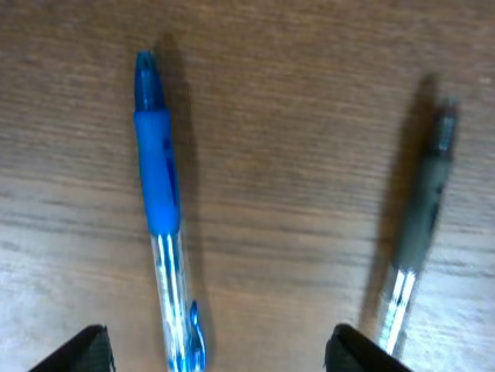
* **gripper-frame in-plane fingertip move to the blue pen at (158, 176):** Left: 0.8 in and up: 1.1 in.
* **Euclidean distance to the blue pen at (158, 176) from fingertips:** 2.2 in.
